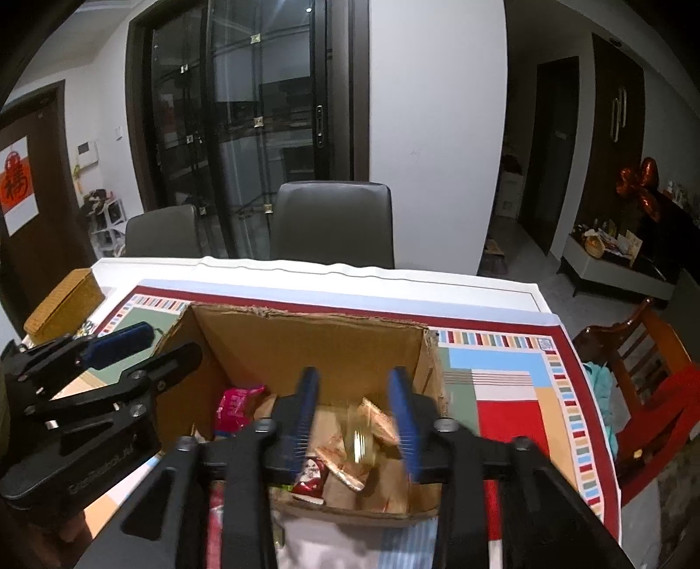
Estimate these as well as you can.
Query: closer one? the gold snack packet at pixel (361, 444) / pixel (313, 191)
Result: gold snack packet at pixel (361, 444)
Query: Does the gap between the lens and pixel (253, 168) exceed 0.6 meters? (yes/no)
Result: Yes
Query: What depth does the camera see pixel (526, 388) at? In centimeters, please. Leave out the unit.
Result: 31.7
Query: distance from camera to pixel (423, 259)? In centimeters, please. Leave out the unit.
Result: 135.0
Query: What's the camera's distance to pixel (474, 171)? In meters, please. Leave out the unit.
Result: 1.023
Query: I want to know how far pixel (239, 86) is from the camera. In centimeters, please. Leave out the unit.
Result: 98.4
